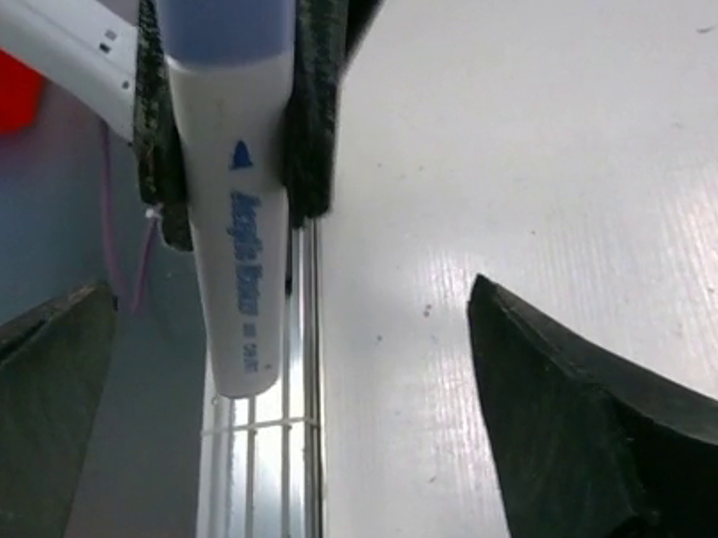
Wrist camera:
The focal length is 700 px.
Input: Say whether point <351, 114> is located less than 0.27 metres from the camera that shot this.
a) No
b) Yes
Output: a)
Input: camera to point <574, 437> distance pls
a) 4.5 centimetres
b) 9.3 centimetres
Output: b)
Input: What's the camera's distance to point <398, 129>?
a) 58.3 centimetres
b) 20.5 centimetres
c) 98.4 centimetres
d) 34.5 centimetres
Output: a)
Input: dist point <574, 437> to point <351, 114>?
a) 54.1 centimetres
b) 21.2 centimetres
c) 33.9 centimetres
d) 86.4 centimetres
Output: a)
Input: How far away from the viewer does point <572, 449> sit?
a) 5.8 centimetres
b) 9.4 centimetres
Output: b)
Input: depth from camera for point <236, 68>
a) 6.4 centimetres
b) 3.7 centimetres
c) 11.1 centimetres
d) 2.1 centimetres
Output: a)
